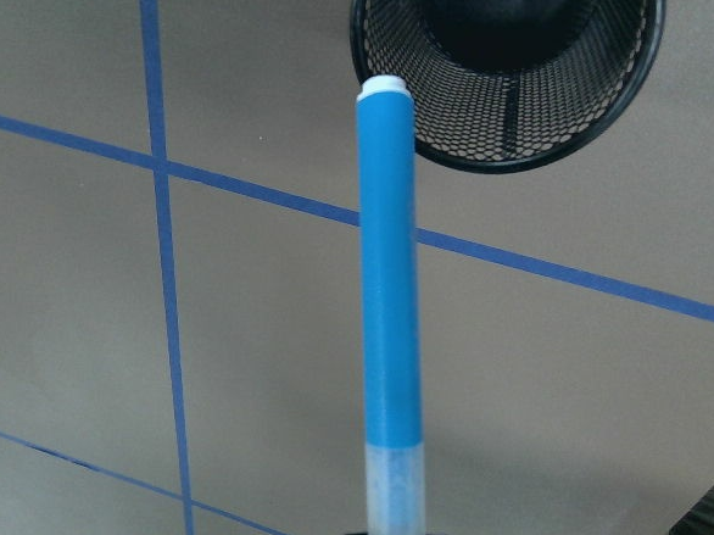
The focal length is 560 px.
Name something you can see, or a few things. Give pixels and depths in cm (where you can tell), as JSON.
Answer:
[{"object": "black mesh cup", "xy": [507, 81]}, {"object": "blue pen", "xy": [390, 313], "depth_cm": 13.8}]

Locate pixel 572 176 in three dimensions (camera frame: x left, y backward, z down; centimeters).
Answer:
(-11.0, -28.8, -4.7)

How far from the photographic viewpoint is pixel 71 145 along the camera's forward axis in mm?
359

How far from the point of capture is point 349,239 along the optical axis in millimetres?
346

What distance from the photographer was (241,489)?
55.6 cm

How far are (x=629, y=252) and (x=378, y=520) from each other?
228mm

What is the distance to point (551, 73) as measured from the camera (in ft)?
0.795

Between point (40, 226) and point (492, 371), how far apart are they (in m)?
0.340

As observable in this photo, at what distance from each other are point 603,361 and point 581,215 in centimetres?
10.6

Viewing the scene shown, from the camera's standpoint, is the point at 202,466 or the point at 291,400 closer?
the point at 291,400

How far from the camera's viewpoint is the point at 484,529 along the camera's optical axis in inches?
19.27

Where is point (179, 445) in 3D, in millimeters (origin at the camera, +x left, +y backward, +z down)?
(170, -538, 171)

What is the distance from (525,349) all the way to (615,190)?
0.120 m

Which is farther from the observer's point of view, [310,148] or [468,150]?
[310,148]

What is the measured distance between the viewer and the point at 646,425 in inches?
14.70

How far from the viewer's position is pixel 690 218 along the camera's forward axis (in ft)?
0.938

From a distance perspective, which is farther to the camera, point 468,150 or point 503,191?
point 503,191

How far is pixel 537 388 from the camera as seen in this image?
37.8cm
